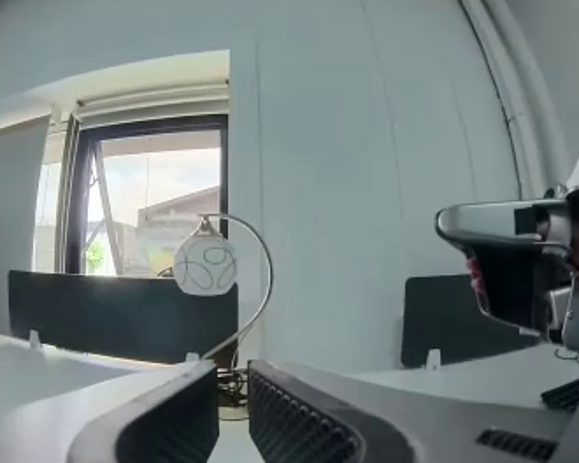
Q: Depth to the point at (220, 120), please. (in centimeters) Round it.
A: ~103cm.
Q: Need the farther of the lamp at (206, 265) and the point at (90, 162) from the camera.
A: The point at (90, 162).
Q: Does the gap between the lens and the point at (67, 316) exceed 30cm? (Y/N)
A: Y.
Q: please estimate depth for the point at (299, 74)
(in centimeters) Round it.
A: ~82cm.
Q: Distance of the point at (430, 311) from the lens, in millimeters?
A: ~670mm.
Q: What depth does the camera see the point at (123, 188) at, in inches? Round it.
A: ~39in.
